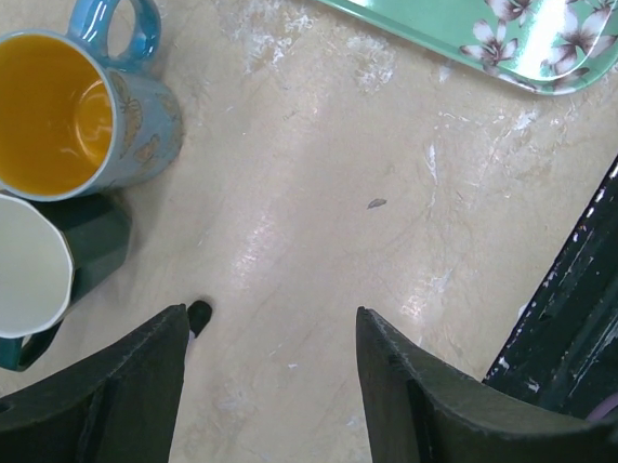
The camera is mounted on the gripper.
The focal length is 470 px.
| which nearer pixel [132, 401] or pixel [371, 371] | Pixel [132, 401] |
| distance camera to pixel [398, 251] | 356 millimetres |
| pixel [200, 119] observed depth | 343 millimetres |
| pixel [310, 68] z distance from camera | 335 millimetres |
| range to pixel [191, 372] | 380 millimetres |
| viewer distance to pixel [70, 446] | 68 millimetres |
